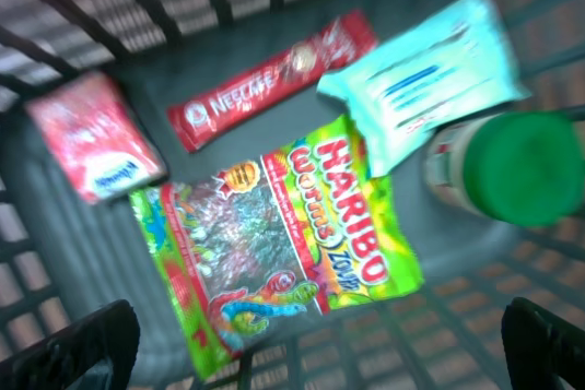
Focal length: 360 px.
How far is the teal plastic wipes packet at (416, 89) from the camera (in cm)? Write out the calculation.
Physical size ≈ 12.3 cm
Opposite edges: (357, 123), (506, 40)
Size in the image = √((506 − 357)² + (123 − 40)²) = 171 px
Distance = focal length × physical size ÷ size in the image = 360 × 12.3 ÷ 171 = 25.9 cm
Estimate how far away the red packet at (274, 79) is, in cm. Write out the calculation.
Physical size ≈ 16.1 cm
Opposite edges: (176, 132), (371, 28)
Size in the image = √((371 − 176)² + (132 − 28)²) = 221 px
Distance = focal length × physical size ÷ size in the image = 360 × 16.1 ÷ 221 = 26.2 cm
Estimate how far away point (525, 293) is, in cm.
23.1
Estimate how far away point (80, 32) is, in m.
0.200
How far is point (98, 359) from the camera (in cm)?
7.7
